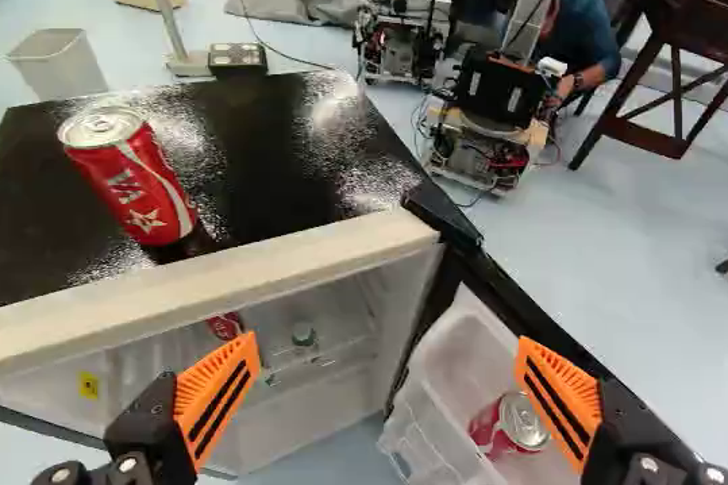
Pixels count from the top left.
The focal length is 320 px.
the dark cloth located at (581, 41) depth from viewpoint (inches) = 59.5
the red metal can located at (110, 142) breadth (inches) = 2.3
